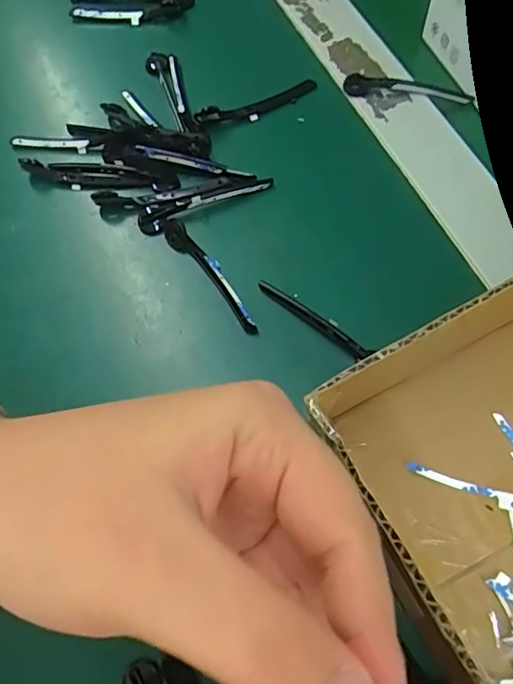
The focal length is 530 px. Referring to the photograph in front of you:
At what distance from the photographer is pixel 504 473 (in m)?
0.22

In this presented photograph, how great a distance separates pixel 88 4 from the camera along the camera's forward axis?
1.131 ft

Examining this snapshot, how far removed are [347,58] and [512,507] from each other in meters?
0.27

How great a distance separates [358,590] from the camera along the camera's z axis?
4.68 inches

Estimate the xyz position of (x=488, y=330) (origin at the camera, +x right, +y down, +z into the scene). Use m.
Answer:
(0.105, -0.005, 0.240)

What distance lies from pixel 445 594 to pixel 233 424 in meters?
0.13

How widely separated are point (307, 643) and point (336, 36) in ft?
1.10

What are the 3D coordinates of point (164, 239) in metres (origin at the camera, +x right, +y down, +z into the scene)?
(-0.049, -0.054, 0.281)

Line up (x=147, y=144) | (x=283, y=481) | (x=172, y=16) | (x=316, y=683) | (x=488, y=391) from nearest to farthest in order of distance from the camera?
(x=316, y=683)
(x=283, y=481)
(x=488, y=391)
(x=147, y=144)
(x=172, y=16)

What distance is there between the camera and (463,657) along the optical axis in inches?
6.01

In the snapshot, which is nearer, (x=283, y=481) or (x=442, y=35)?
(x=283, y=481)

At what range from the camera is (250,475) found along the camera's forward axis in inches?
5.10

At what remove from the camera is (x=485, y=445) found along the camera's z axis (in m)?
0.22

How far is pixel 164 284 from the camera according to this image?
0.885 feet

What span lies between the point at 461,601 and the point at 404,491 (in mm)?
44

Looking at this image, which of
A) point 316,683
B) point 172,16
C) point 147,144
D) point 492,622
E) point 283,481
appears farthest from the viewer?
point 172,16

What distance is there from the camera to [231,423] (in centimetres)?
12.9

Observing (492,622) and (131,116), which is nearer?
(492,622)

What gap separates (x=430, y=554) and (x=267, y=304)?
5.10 inches

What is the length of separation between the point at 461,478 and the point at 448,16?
10.20 inches

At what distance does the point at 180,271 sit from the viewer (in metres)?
0.27

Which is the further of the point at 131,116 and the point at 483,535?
the point at 131,116

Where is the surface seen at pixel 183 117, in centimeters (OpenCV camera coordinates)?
(-4.2, -12.9, 30.7)
